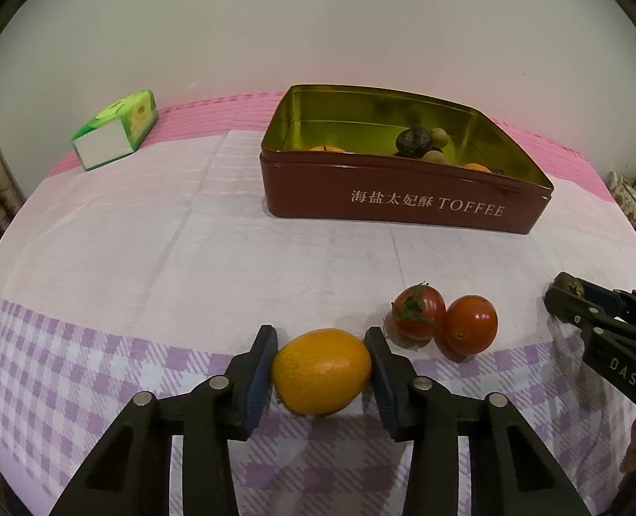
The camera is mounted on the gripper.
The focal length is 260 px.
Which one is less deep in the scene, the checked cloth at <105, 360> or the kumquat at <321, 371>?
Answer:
the kumquat
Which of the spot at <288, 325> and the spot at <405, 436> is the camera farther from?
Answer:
the spot at <288, 325>
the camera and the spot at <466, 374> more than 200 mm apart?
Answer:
no
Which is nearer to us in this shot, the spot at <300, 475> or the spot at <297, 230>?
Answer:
the spot at <300, 475>
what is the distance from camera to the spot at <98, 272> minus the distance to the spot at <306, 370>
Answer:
~58 mm
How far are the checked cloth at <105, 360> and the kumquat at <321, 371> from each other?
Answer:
~130 mm
